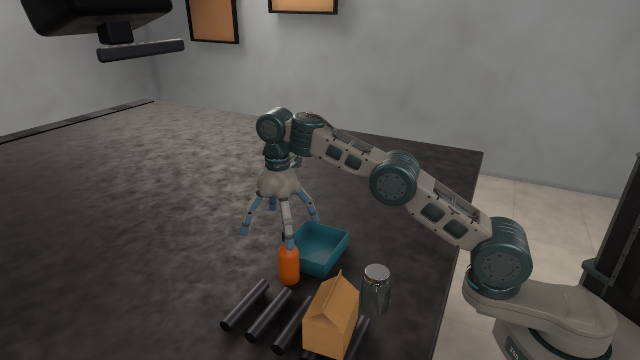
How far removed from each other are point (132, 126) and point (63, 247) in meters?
1.24

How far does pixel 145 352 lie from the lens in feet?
2.64

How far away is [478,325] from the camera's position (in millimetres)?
1913

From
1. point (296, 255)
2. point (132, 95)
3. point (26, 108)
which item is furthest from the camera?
point (132, 95)

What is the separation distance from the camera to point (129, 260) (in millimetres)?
1084

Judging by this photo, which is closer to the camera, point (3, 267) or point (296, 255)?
point (296, 255)

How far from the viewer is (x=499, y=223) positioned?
2.518ft

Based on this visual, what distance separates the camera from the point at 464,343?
1812mm

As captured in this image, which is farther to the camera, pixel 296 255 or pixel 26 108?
pixel 26 108

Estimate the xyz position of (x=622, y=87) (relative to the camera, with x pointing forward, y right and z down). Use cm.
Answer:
(283.0, 231.6, -70.8)

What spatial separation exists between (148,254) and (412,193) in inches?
32.13

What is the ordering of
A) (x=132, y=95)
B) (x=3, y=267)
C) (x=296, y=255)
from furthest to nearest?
1. (x=132, y=95)
2. (x=3, y=267)
3. (x=296, y=255)

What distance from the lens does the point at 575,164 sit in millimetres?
3176

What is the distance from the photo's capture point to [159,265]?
3.493ft

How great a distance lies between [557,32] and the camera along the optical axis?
2.87m

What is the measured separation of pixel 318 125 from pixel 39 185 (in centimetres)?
136.5

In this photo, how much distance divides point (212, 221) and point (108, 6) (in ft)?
4.13

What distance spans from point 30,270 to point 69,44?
383.0 centimetres

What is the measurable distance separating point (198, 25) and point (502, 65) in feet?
10.69

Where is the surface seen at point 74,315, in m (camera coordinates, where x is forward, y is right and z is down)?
(0.896, -0.595, 0.328)

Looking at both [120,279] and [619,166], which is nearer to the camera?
[120,279]

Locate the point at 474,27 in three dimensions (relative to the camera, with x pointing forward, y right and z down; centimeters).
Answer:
(310.8, 129.9, -128.2)

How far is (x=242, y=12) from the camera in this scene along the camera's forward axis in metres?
4.02
